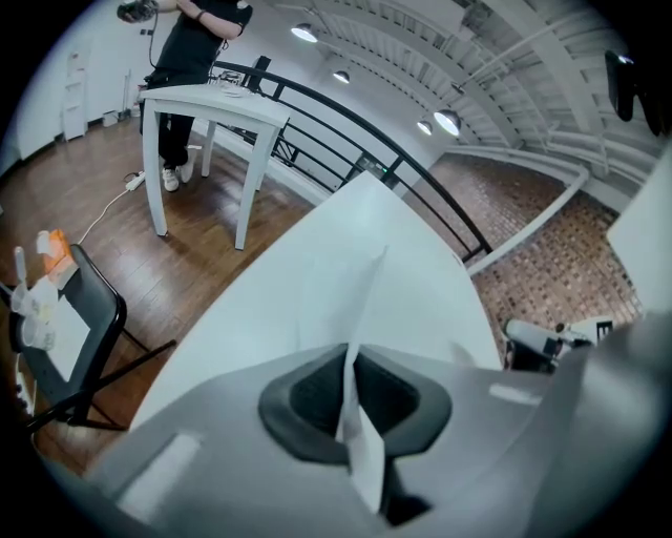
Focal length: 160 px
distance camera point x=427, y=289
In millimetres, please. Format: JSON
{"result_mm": 257}
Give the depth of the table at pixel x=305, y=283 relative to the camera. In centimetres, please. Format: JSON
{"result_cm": 12.4}
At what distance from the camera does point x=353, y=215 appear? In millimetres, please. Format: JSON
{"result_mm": 244}
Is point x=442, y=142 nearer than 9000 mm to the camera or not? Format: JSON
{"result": true}
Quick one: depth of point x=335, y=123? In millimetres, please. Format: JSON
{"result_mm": 3953}
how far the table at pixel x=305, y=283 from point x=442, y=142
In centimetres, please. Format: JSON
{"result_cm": 674.2}
